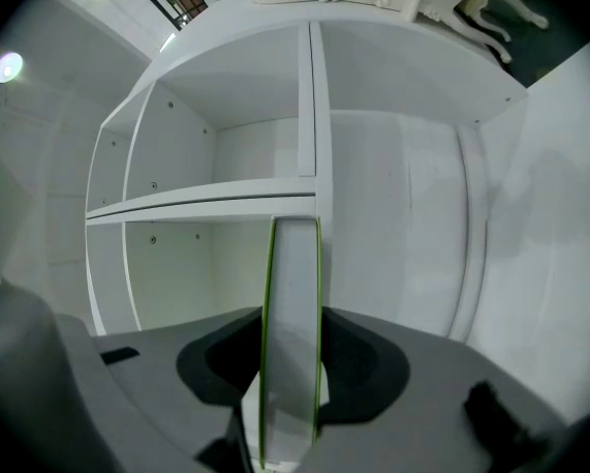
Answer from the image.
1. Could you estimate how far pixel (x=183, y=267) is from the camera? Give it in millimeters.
Pixel (x=183, y=267) sits about 323 millimeters away.
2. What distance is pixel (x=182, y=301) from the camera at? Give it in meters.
Its depth is about 0.312 meters.
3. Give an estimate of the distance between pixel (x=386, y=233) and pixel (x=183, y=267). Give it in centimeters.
49.5 centimeters
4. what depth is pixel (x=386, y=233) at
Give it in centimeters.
34.8 centimeters.
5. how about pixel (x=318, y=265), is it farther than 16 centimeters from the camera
no
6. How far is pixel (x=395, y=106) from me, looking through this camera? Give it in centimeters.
28.6 centimeters, roughly.
